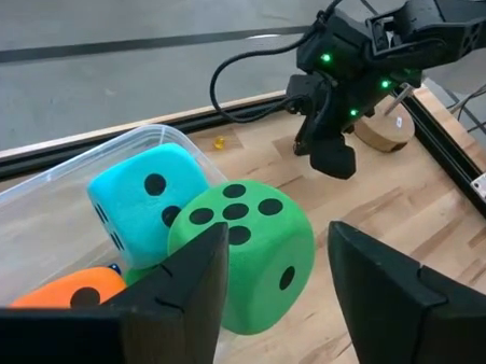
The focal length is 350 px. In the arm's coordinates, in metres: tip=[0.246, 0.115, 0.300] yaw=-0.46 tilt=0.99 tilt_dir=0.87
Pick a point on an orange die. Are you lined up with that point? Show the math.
Orange die: at (87, 288)
Where the gripper would land, going straight down: (155, 356)
Error right in the picture ~ -0.065 m
Error up in the picture ~ 0.018 m
Picture right, in the arm's axes = (cos(yaw), sin(yaw)) = (cos(-0.46), sin(-0.46)) = (0.896, -0.444)
Picture up, in the arm's axes = (-sin(yaw), cos(yaw)) = (0.444, 0.896)
Move = error right * picture right + error up * picture up = -0.065 * (0.896, -0.444) + 0.018 * (0.444, 0.896) = (-0.050, 0.045) m
New position = tip + move = (0.246, 0.115) + (-0.050, 0.045) = (0.196, 0.160) m
Distance to move = sqrt((-0.050)**2 + 0.045**2) = 0.067 m
Lined up (within 0.02 m)? 0.067 >= 0.02, so no
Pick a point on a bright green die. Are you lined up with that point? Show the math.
Bright green die: at (272, 235)
Where the gripper would land, going straight down: (155, 356)
Error right in the picture ~ 0.036 m
Error up in the picture ~ 0.044 m
Picture right, in the arm's axes = (cos(yaw), sin(yaw)) = (cos(-0.46), sin(-0.46)) = (0.896, -0.444)
Picture up, in the arm's axes = (-sin(yaw), cos(yaw)) = (0.444, 0.896)
Move = error right * picture right + error up * picture up = 0.036 * (0.896, -0.444) + 0.044 * (0.444, 0.896) = (0.052, 0.023) m
New position = tip + move = (0.246, 0.115) + (0.052, 0.023) = (0.298, 0.138) m
Distance to move = sqrt(0.052**2 + 0.023**2) = 0.057 m
Lined up (within 0.02 m)? 0.057 >= 0.02, so no
